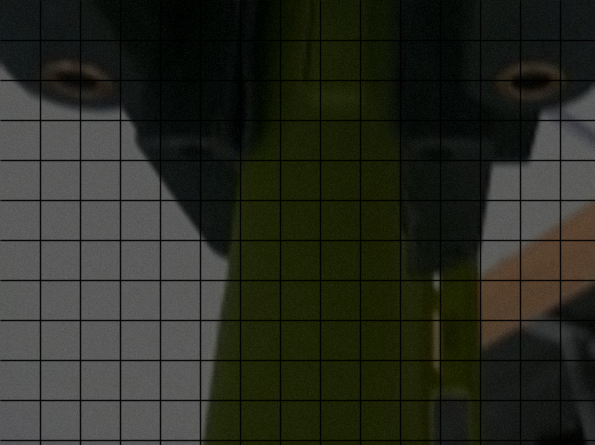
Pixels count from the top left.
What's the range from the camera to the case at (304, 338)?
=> about 7.6cm
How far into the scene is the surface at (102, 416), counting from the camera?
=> about 56.1cm
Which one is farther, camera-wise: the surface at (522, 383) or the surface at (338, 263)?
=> the surface at (522, 383)
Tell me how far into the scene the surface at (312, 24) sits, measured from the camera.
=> about 8.8cm
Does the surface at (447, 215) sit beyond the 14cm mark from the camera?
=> no
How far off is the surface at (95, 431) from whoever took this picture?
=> about 58.3cm
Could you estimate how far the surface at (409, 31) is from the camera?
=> about 8.4cm
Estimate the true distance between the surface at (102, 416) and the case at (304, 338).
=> about 51.4cm
